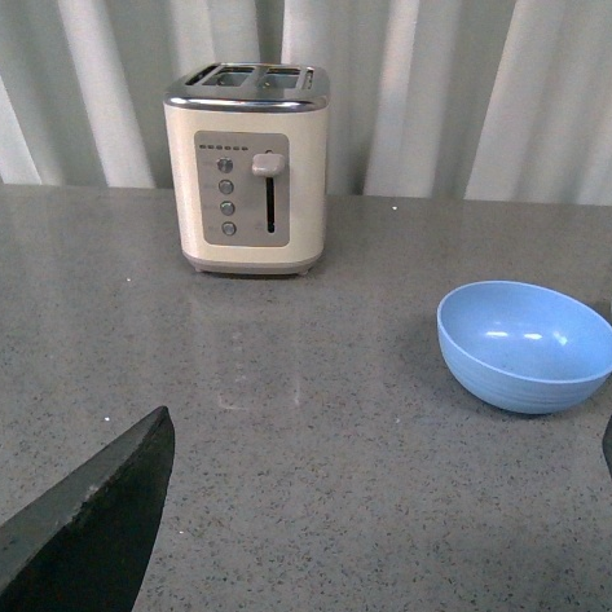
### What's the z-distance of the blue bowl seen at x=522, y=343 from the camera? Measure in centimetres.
Its depth is about 43.9 cm.

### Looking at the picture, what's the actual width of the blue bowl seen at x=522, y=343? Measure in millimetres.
126 mm or so.

